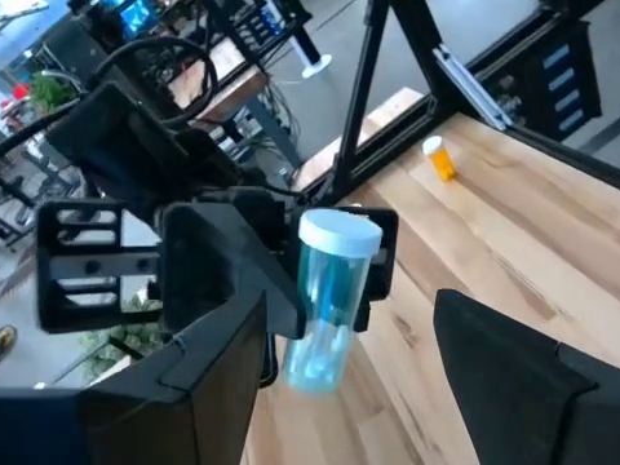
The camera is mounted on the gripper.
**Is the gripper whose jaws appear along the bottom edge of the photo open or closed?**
The gripper is open.

**Depth reading at the white cap at (337, 235)?**
Looks like 0.12 meters.

**what depth is point (336, 74) at**
Approximately 3.06 meters.

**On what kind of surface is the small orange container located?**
A light wooden tabletop.

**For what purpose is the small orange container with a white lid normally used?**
It is normally used to hold medication such as pills.

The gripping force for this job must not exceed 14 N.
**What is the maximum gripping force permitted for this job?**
The maximum permitted gripping force is 14 N.

